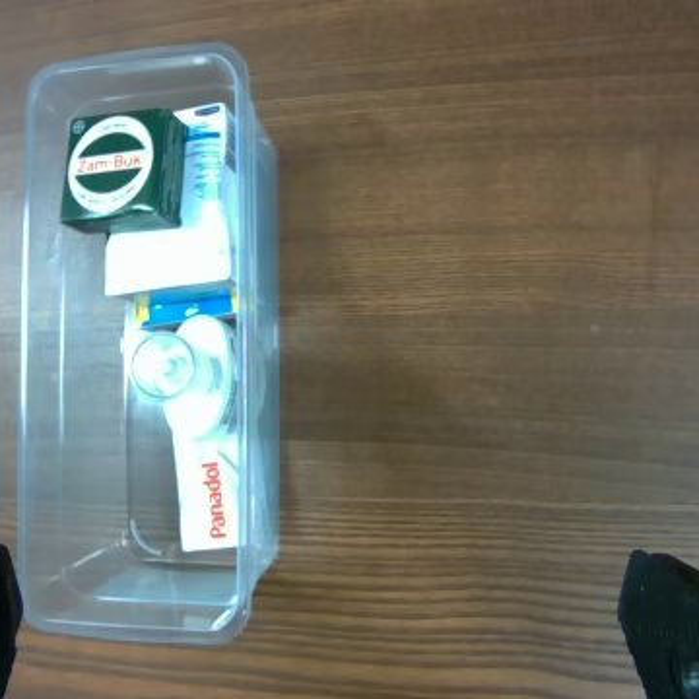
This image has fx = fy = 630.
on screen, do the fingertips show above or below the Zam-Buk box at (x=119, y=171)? below
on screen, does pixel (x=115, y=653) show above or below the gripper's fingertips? below
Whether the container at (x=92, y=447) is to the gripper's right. nope
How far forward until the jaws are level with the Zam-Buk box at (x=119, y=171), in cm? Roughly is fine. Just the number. 28
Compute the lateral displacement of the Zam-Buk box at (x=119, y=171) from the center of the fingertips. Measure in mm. left by 120
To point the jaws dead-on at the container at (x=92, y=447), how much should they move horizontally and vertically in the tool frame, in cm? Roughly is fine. left by 17 and down by 18
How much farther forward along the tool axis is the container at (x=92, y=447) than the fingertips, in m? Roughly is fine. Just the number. 0.30
